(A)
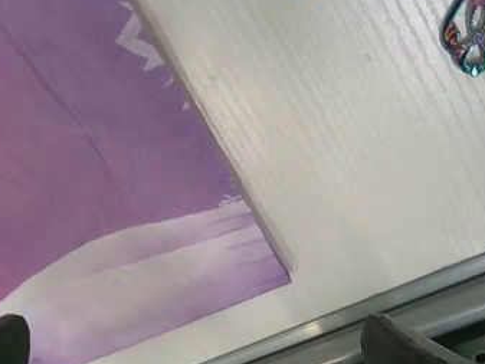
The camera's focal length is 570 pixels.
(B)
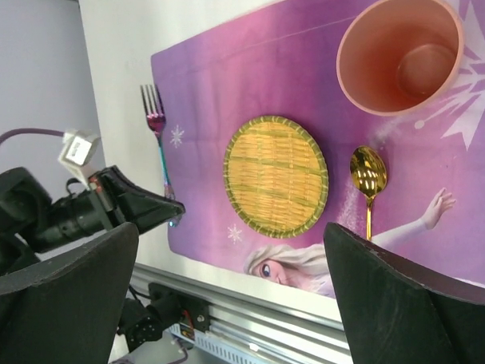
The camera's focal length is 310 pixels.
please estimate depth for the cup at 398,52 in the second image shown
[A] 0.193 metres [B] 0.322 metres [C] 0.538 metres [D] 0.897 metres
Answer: [B] 0.322 metres
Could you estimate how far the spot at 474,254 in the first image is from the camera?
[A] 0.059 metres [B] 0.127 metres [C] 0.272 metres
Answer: [C] 0.272 metres
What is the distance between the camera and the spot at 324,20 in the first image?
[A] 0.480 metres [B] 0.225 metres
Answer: [B] 0.225 metres
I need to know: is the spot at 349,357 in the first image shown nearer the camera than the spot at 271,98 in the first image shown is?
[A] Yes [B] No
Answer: [B] No
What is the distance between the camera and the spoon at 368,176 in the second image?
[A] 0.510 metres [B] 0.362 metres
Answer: [B] 0.362 metres
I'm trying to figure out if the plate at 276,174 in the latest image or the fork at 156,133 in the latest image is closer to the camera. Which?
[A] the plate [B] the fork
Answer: [A] the plate
